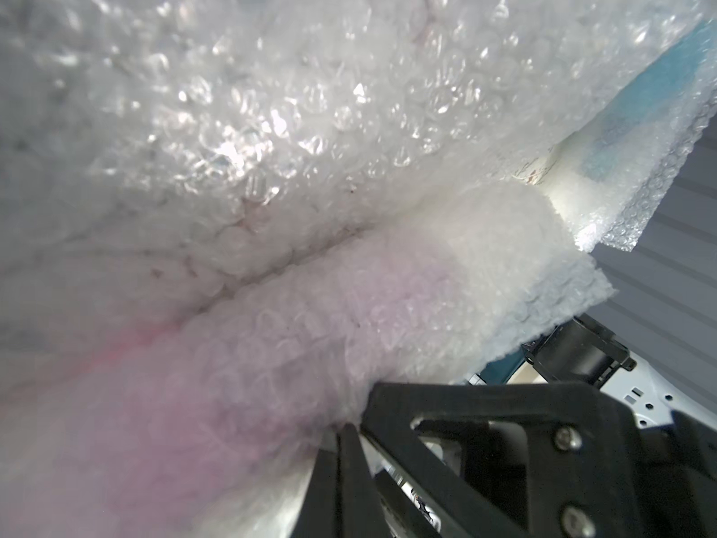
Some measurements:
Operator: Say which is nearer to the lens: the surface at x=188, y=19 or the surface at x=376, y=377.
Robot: the surface at x=188, y=19
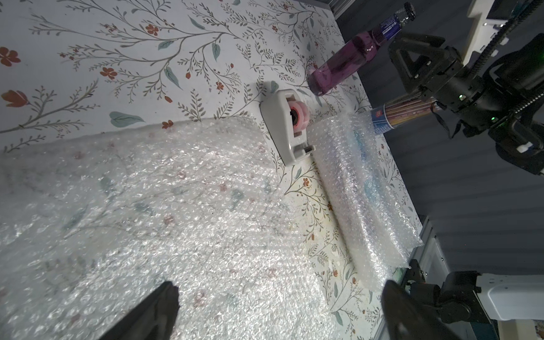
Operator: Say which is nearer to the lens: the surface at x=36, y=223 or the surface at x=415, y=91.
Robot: the surface at x=36, y=223
